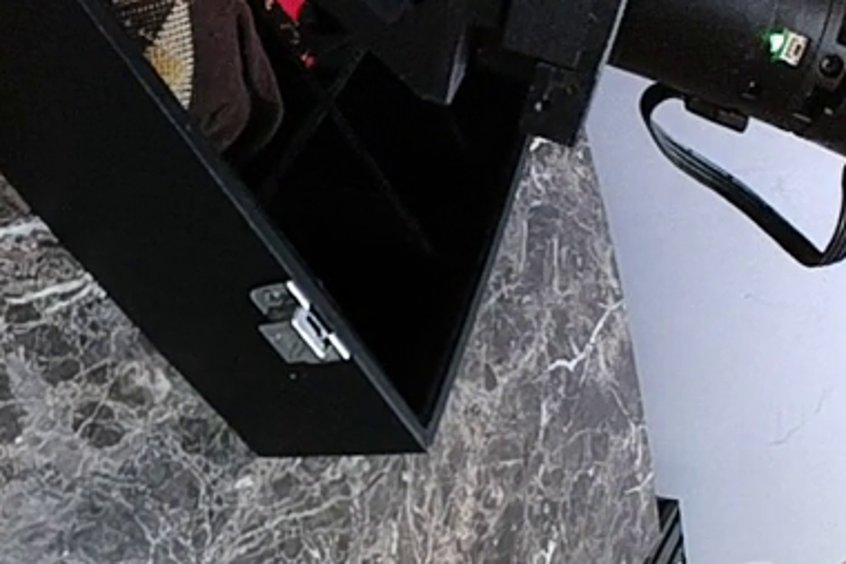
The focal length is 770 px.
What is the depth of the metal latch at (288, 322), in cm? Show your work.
Physical span ~ 2.6 cm
Opposite edges: (261, 288), (321, 362)
Apparent span = sqrt((321 - 261)**2 + (362 - 288)**2) = 95 px
Distance = focal length * physical span / apparent span = 770 * 2.6 / 95 = 21.1 cm
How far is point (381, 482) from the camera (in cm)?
34.5
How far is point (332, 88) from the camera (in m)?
0.263
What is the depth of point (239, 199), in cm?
18.9
